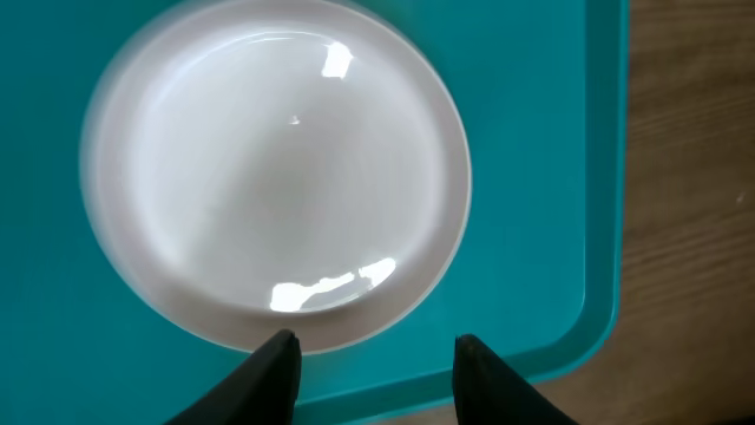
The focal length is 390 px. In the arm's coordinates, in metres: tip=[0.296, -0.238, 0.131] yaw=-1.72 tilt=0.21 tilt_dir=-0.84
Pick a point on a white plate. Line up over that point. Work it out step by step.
White plate: pixel (276, 177)
Going straight down, the gripper lands at: (346, 207)
Offset right in the picture ~ -0.038 m
Offset up in the picture ~ 0.019 m
Picture right, in the arm's axes = (cos(yaw), sin(yaw)) = (cos(-1.72), sin(-1.72)) = (-0.149, -0.989)
Picture up, in the arm's axes = (-sin(yaw), cos(yaw)) = (0.989, -0.149)
Move = offset right * picture right + offset up * picture up = -0.038 * (-0.149, -0.989) + 0.019 * (0.989, -0.149) = (0.024, 0.035) m
Goal = tip + move = (0.296, -0.238) + (0.024, 0.035) = (0.320, -0.203) m
Length of the move = sqrt(0.024**2 + 0.035**2) = 0.042 m
Lined up to begin with (within 0.02 m)? 0.042 >= 0.02, so no
